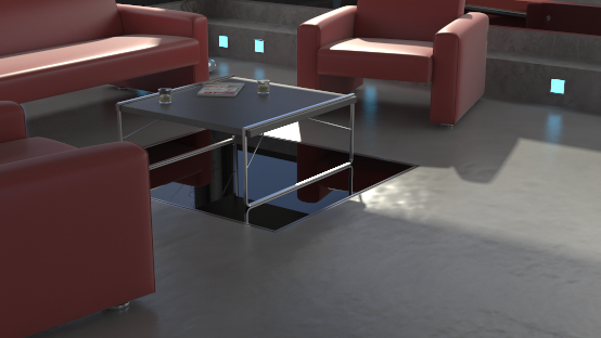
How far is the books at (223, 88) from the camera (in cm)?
581.9
